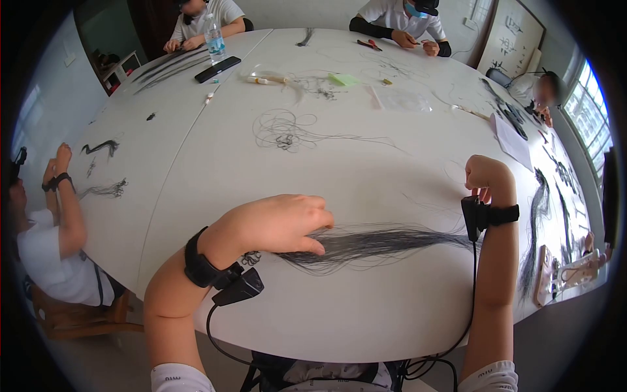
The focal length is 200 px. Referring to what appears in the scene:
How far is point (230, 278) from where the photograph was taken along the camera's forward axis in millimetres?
200

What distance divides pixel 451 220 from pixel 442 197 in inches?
1.88

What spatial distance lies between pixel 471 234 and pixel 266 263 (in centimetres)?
32.4

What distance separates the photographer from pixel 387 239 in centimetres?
28.7

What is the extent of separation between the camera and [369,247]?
0.282m

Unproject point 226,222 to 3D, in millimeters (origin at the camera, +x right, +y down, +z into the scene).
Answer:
(-87, 25, 188)

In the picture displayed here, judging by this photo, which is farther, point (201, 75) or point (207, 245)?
point (201, 75)

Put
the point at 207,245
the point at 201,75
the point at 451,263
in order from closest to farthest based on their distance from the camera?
the point at 207,245 < the point at 451,263 < the point at 201,75

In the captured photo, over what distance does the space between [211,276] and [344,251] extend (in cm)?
18.3

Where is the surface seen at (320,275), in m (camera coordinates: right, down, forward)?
(0.010, 0.111, 0.267)

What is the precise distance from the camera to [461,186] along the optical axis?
0.328 meters

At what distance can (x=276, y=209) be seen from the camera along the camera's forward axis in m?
0.200

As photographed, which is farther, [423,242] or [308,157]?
[308,157]

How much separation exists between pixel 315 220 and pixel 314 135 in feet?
0.702

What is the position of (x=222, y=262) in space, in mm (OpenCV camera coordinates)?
(-92, 67, 181)

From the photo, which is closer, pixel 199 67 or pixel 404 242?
pixel 404 242

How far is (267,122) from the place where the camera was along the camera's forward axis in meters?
0.389

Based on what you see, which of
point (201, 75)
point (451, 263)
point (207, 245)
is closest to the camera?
point (207, 245)

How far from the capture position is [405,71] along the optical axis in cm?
54.8

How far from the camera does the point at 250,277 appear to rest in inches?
8.19

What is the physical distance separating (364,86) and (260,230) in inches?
17.99

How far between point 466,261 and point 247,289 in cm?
33.8

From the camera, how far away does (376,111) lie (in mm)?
410
